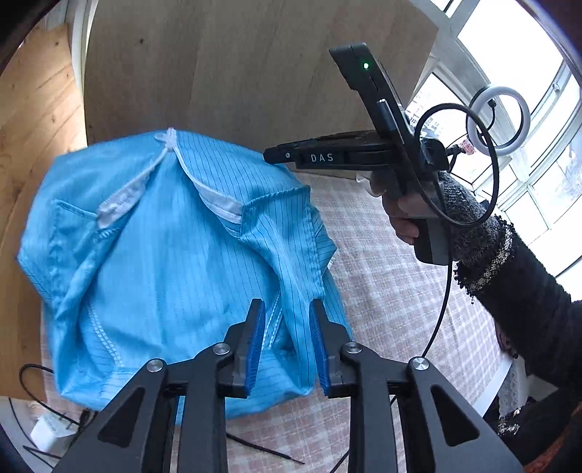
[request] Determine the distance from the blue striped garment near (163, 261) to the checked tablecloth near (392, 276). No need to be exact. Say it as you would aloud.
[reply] thirty-four centimetres
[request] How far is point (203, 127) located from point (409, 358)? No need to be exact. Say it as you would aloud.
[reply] forty-seven centimetres
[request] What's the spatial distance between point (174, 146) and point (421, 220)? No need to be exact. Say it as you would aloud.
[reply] twenty-four centimetres
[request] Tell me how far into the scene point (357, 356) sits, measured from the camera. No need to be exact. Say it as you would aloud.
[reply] seven centimetres
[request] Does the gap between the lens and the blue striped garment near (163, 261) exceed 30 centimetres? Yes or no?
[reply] no
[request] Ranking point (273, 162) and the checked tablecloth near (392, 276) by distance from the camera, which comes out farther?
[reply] the checked tablecloth near (392, 276)
